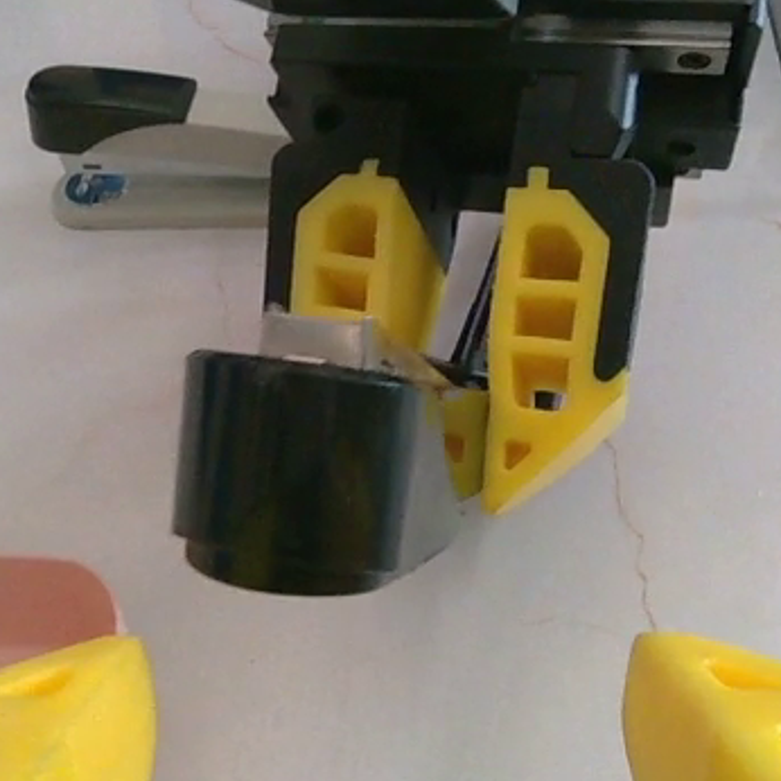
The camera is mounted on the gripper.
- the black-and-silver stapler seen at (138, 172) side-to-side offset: Left by 10.0 centimeters.
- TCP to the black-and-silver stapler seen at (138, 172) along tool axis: 29.0 centimeters.
